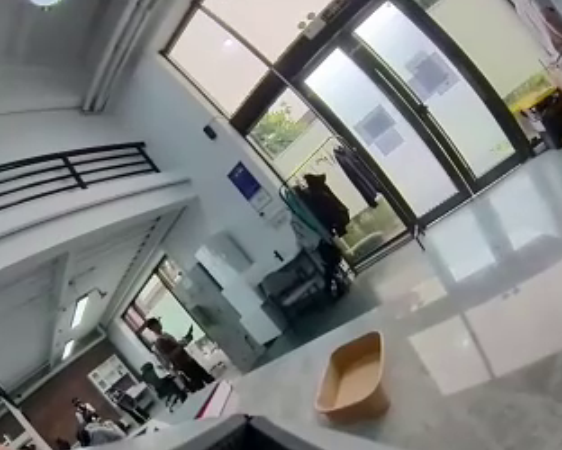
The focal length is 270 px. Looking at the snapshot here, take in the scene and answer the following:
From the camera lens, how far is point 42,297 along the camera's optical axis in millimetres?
2815

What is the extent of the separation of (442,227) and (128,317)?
5.44 metres

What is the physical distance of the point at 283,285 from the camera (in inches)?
123.07

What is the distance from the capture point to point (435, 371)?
1.109 feet

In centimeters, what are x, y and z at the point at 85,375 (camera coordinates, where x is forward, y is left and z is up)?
(417.1, 403.8, -295.9)

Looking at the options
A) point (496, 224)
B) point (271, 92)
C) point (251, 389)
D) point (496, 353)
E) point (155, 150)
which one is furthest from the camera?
point (155, 150)

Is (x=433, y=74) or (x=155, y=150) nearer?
(x=433, y=74)

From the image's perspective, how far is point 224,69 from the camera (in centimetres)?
356.2

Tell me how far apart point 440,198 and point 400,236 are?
0.65 m

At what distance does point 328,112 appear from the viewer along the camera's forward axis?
326.0 cm

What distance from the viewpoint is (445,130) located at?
2.82 metres

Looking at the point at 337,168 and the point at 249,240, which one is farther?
the point at 249,240

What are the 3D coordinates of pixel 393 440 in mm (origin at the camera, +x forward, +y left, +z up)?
(270, -154, -267)

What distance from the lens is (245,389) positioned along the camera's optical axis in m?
0.69

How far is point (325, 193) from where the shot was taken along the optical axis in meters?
3.17

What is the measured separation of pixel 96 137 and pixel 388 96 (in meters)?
3.93

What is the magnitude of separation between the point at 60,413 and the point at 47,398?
388 mm

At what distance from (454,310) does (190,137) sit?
12.683ft

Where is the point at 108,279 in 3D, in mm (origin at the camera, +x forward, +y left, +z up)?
(4334, 3155, -910)

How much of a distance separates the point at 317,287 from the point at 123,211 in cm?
239.8

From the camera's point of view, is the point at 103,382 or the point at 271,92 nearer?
the point at 271,92

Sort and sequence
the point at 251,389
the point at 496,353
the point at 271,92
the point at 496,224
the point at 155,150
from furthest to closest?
the point at 155,150 > the point at 271,92 > the point at 496,224 > the point at 251,389 > the point at 496,353

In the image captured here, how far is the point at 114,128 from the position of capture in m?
3.94
